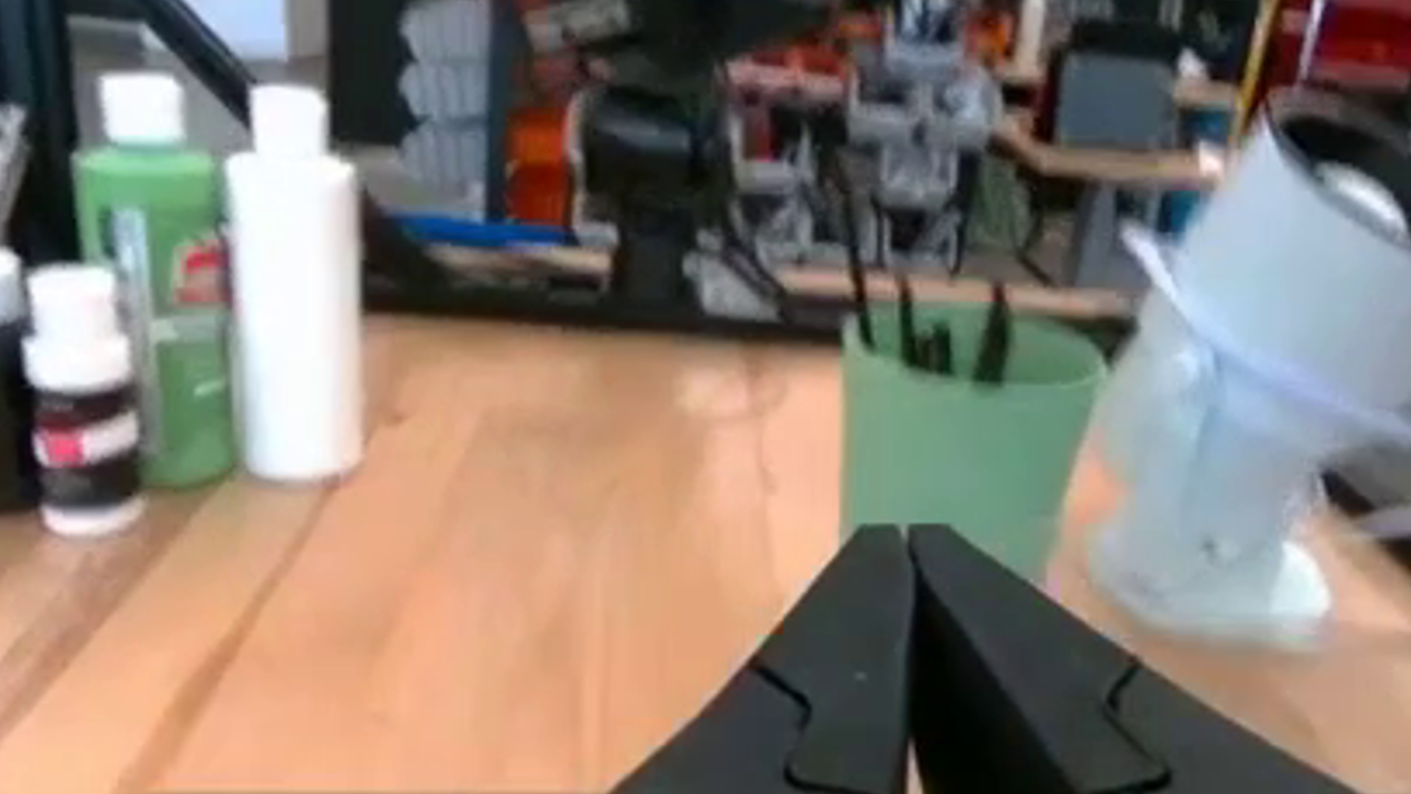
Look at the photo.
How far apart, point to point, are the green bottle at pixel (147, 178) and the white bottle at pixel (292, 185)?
~5.1 cm

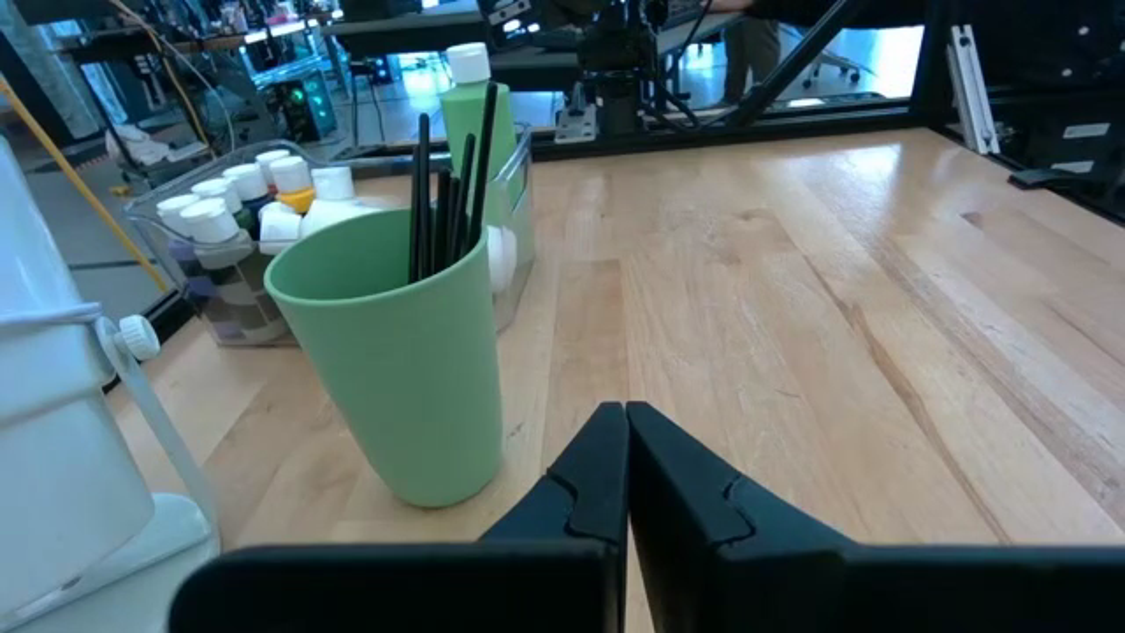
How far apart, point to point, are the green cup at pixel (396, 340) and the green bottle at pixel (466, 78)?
~14.7 cm

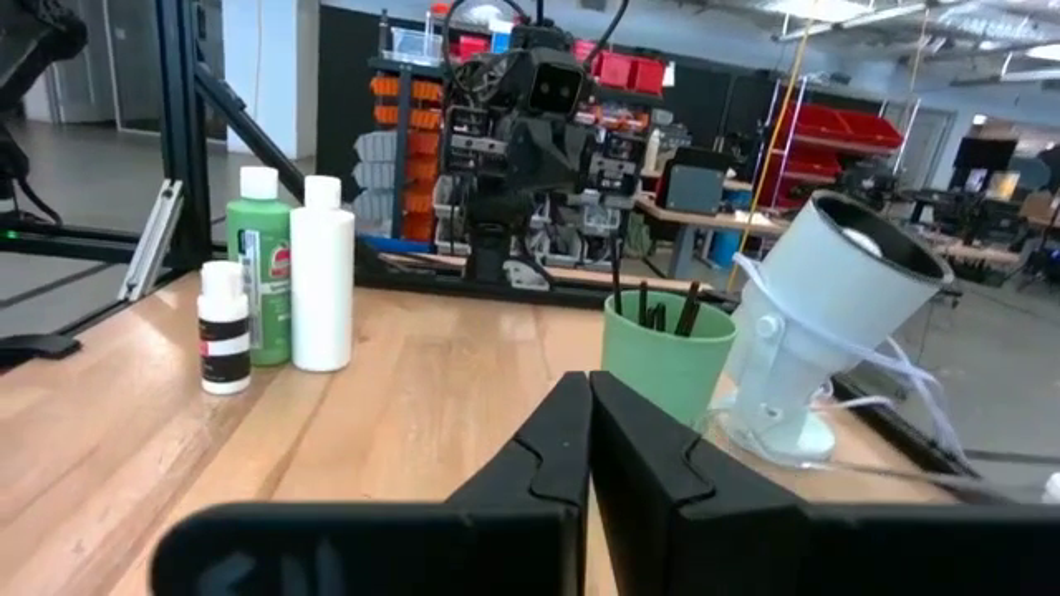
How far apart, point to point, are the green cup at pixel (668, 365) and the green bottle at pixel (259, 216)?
~31.4 cm

